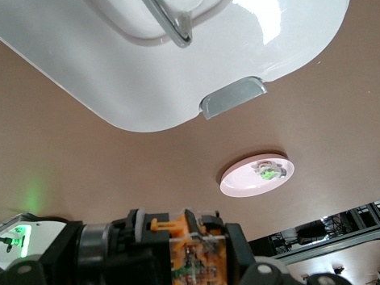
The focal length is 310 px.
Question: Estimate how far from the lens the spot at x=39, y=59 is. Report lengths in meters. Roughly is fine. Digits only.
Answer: 0.23

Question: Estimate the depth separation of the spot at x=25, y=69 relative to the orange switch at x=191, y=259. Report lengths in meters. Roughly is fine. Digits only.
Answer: 0.26

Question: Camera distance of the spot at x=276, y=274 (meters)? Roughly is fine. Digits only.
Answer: 0.11

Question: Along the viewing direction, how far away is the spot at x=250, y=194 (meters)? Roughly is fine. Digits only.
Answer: 0.83

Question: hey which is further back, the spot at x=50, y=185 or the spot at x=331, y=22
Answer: spot at x=50, y=185

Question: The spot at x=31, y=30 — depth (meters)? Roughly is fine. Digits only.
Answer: 0.21

